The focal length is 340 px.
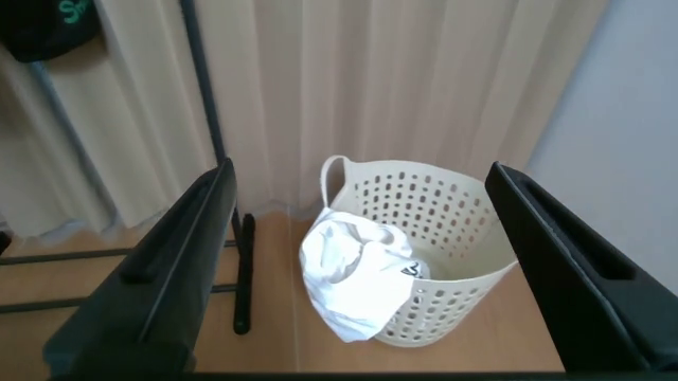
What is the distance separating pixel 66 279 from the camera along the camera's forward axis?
98.5cm

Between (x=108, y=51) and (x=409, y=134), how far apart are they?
0.824 metres

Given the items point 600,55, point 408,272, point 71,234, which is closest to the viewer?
point 408,272

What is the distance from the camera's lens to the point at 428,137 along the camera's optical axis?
3.616ft

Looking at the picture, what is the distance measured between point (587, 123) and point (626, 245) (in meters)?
0.340

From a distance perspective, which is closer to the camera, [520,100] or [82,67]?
[82,67]

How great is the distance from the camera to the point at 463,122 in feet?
3.521

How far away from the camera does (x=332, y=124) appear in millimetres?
1033

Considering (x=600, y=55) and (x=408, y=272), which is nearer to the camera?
(x=408, y=272)

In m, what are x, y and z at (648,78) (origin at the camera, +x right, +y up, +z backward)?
(0.710, 0.266, -0.786)

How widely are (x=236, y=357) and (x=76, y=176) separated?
26.21 inches

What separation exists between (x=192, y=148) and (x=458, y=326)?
0.902 m

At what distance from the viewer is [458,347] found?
2.880 ft

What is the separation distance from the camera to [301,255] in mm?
680

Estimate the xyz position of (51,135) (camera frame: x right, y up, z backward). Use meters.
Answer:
(-0.721, 0.147, -0.858)

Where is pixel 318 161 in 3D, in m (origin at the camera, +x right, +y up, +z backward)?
(-0.062, 0.103, -1.090)

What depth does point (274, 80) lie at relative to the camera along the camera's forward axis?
3.027 ft

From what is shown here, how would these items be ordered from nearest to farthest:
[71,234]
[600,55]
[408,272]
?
[408,272], [600,55], [71,234]

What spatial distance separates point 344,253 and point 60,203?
38.30 inches

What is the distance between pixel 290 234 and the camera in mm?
1158

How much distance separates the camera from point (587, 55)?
936mm

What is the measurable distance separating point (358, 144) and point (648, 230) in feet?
2.470

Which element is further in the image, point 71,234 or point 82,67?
point 71,234
